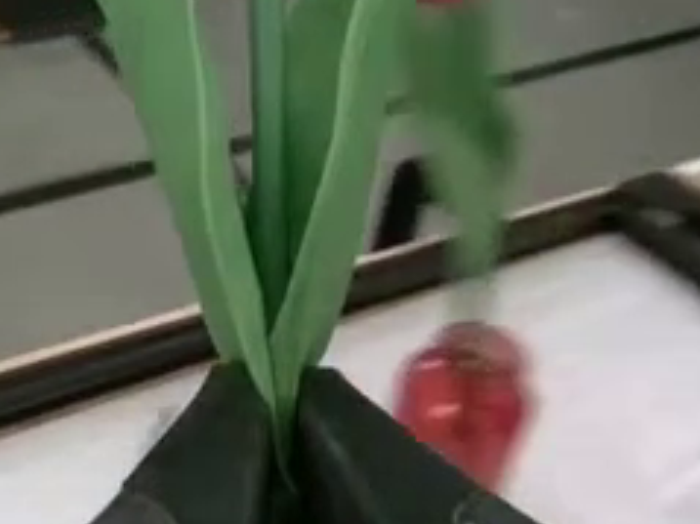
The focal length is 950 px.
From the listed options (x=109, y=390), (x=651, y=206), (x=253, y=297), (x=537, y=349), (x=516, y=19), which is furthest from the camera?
(x=516, y=19)

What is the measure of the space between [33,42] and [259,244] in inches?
108.03

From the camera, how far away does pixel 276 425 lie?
0.303 ft

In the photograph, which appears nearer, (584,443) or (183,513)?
(183,513)

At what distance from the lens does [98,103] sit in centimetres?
240.3

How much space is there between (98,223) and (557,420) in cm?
161.5

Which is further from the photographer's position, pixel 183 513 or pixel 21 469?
pixel 21 469

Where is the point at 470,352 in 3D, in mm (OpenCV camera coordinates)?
(43, 34, 368)

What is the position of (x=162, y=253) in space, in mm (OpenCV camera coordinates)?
(-398, -18, 1963)

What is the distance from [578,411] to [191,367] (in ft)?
0.703

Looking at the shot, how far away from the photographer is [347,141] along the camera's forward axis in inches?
4.15

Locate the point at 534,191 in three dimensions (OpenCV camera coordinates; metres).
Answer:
(0.433, -0.171, 2.405)

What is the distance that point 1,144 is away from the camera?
2.177 metres

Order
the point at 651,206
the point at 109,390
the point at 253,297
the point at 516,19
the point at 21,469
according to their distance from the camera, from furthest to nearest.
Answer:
the point at 516,19 → the point at 651,206 → the point at 109,390 → the point at 21,469 → the point at 253,297

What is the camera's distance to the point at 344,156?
0.345 feet

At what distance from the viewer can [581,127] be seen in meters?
2.709

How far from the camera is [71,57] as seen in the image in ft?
8.490

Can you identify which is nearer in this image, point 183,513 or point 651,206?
point 183,513

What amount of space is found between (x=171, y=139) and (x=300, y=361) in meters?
0.028

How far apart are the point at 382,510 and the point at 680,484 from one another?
1.587 ft

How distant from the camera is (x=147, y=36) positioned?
10.6 cm

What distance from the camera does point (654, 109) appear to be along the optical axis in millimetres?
2869

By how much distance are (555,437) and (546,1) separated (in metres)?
3.076
